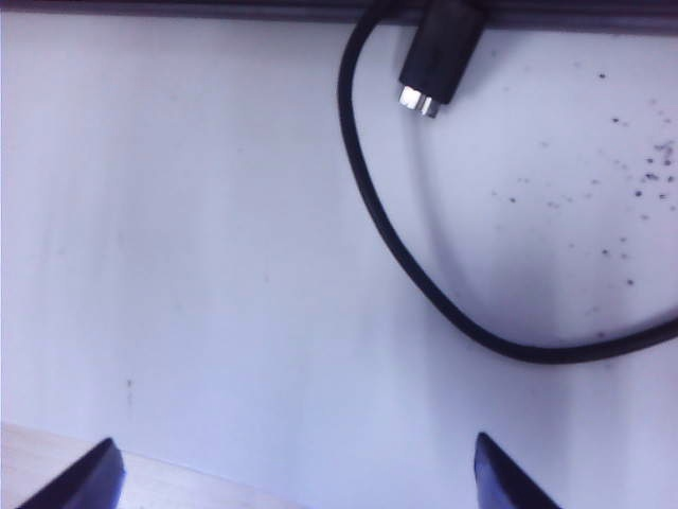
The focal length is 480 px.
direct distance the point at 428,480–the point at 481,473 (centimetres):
5.6
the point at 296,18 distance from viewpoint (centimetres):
15.9
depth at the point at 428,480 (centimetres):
14.2
